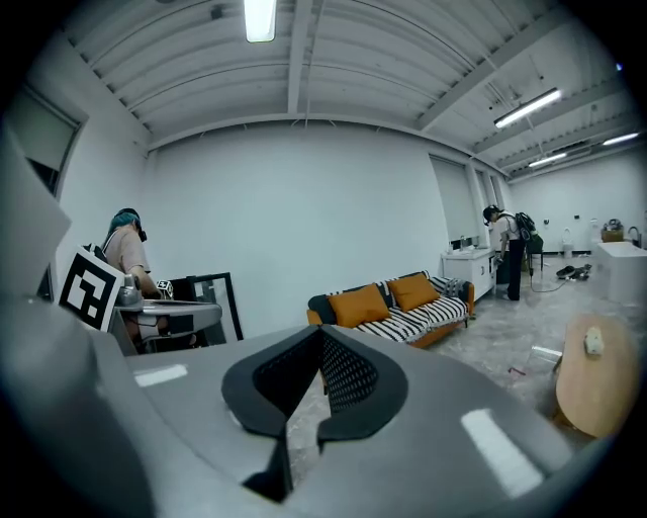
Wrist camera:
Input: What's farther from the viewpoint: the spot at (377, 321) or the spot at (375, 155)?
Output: the spot at (375, 155)
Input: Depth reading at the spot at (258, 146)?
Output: roughly 1.42 metres
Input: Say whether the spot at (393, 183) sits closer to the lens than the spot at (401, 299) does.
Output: no
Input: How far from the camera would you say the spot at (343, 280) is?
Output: roughly 1.60 metres
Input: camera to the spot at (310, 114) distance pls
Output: roughly 1.36 metres
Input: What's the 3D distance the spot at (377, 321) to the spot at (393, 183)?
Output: roughly 1.62 metres
